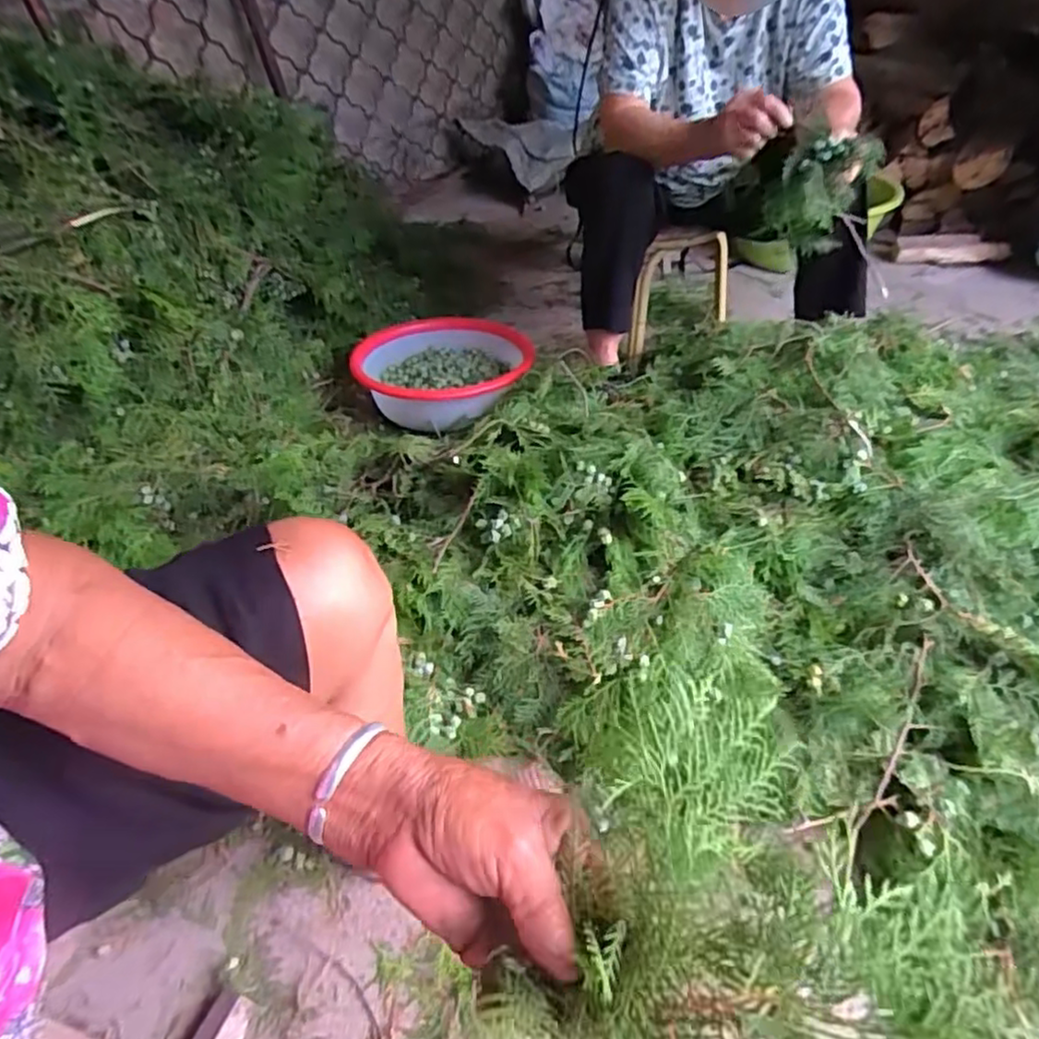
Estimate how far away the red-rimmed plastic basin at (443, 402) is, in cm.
139.3
